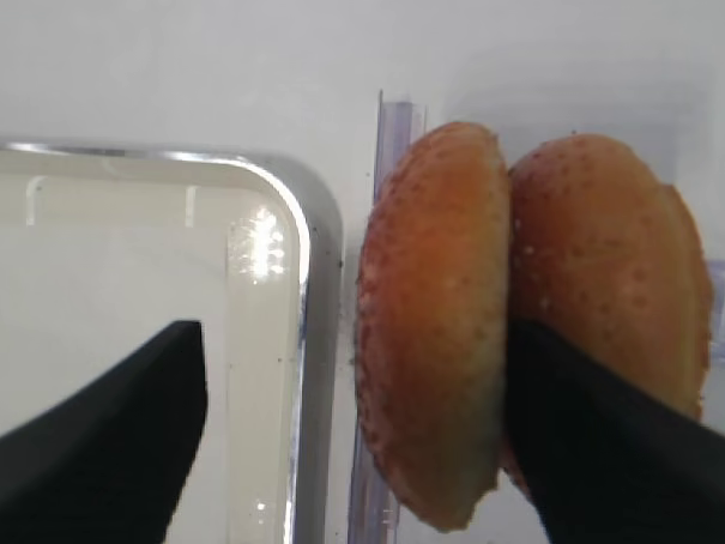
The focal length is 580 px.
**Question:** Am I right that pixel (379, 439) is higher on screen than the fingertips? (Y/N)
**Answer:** N.

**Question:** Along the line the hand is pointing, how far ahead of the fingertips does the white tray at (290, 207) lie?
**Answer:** The forward distance from the fingertips along the gripper's pointing direction to the white tray at (290, 207) is 74 millimetres.

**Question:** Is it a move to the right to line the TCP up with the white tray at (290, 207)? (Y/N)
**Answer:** N

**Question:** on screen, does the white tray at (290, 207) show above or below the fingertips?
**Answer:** In the photo, the white tray at (290, 207) is above the fingertips.

